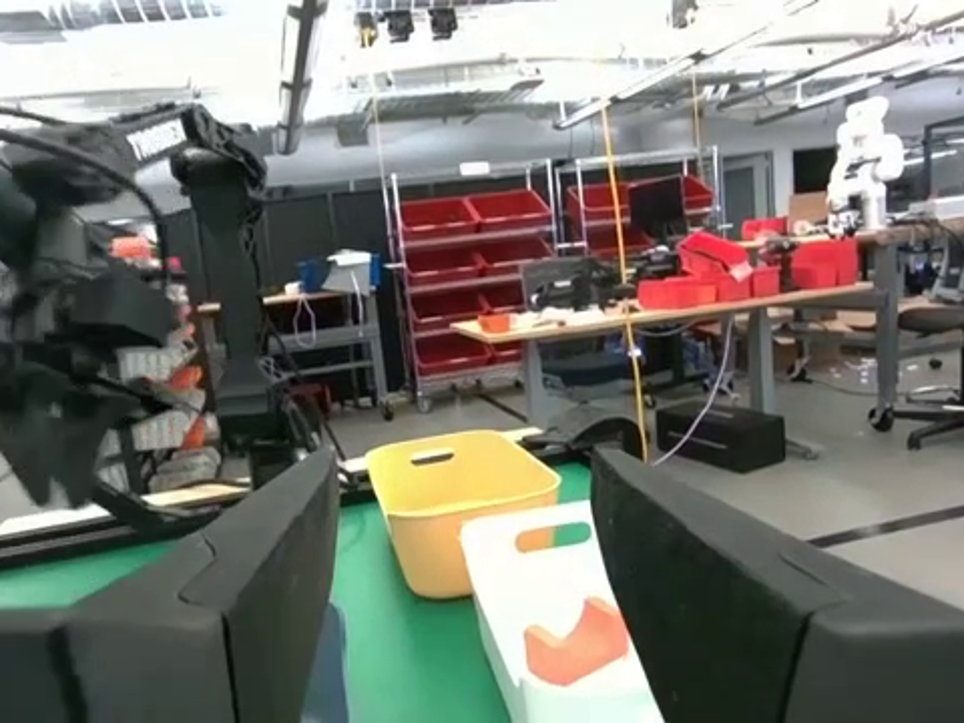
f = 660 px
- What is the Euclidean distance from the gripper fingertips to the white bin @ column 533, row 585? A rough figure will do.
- About 35cm.
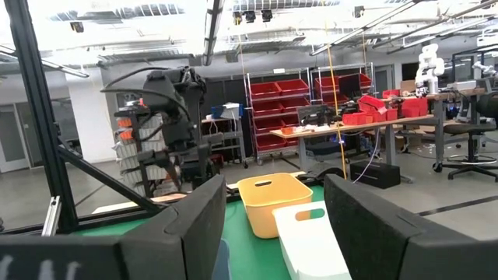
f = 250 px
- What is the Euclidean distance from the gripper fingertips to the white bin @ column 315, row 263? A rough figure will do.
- About 34cm.
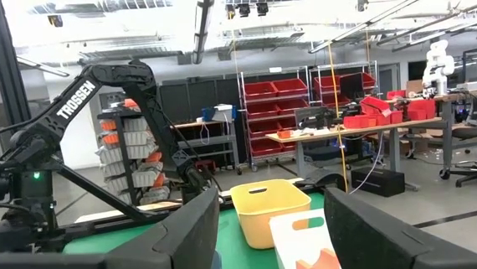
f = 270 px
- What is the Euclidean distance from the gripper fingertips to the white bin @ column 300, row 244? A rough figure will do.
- About 35cm.
